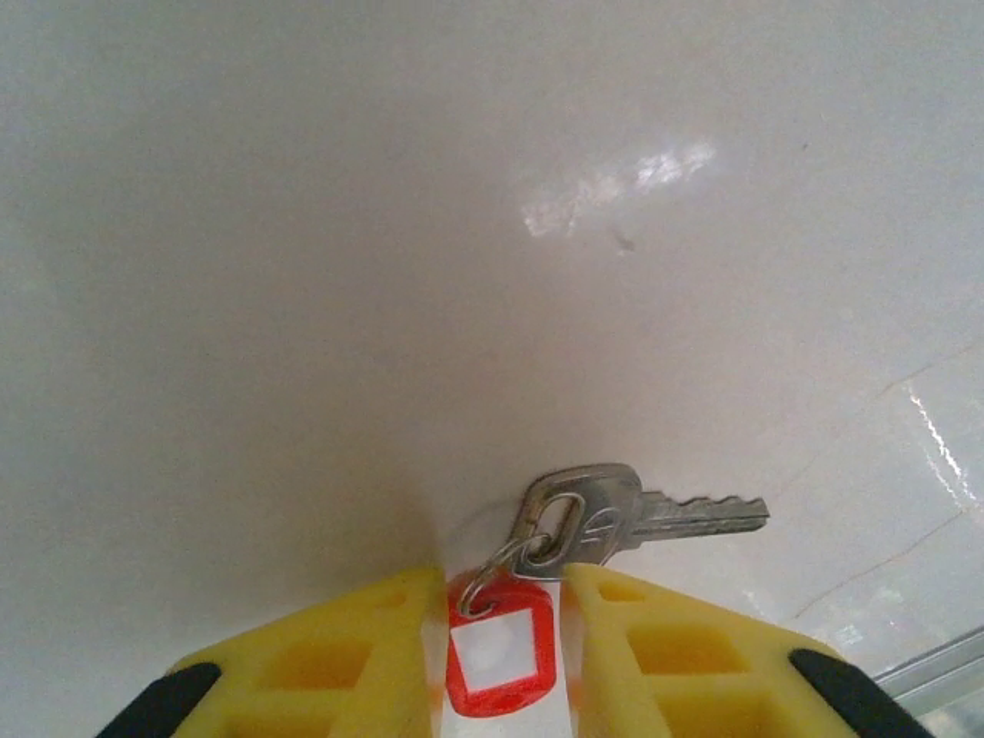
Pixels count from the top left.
how far forward along the tool axis is the red plastic key tag at (500, 658) relative to the finger tips Around 1.2cm.
Relative to the gripper's current aim, how far over and up or down is the red plastic key tag at (500, 658)? 0.0cm left, 2.9cm down.
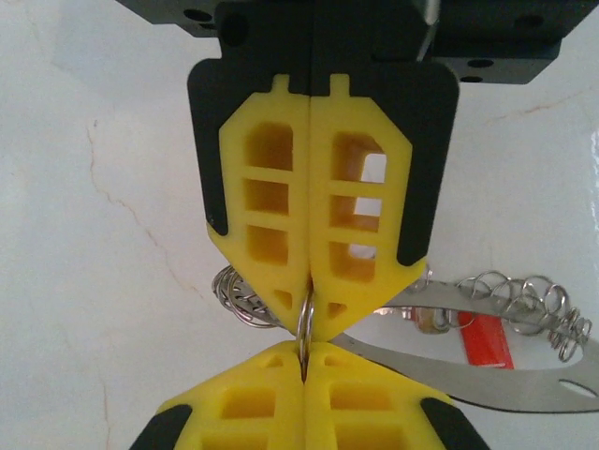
how far forward along the tool axis is the red tag relative to the finger tips Around 9.0cm.
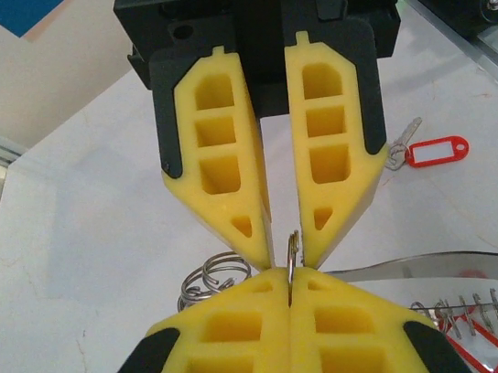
how far forward along the tool axis is the red tag relative to the finger tips Around 7.6cm.
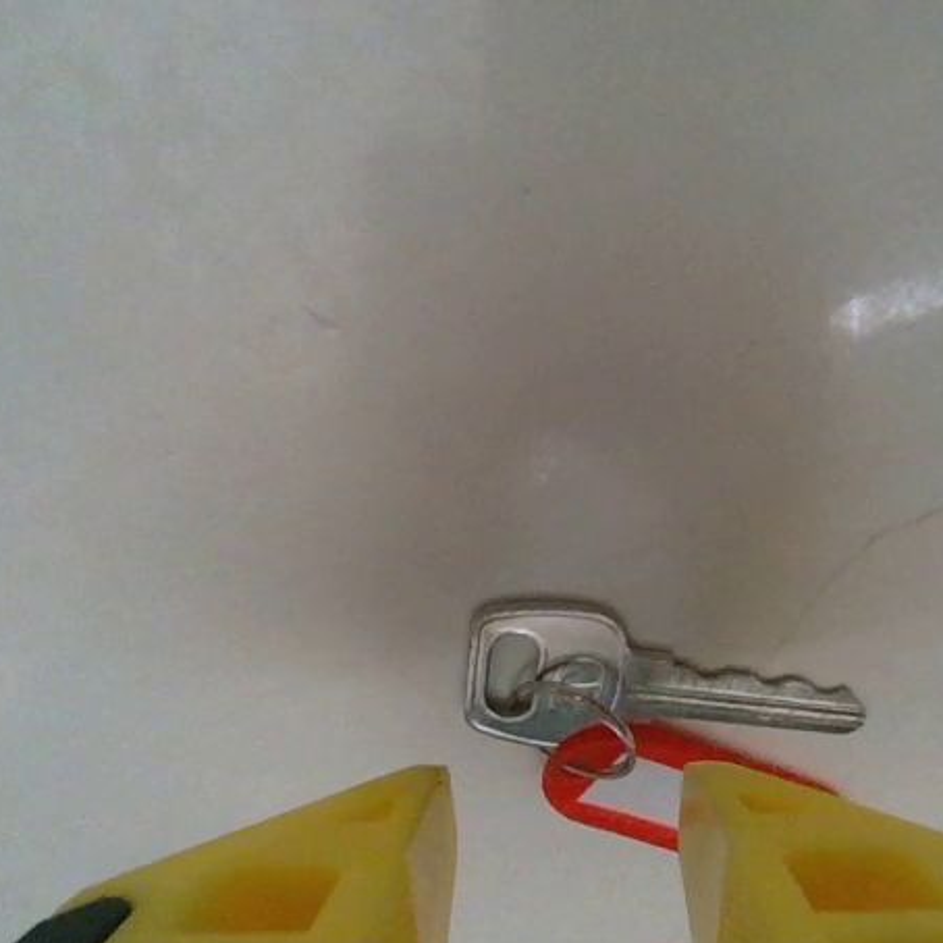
how far forward along the tool axis is the red tag at (563, 790) relative to the finger tips Around 1.9cm.
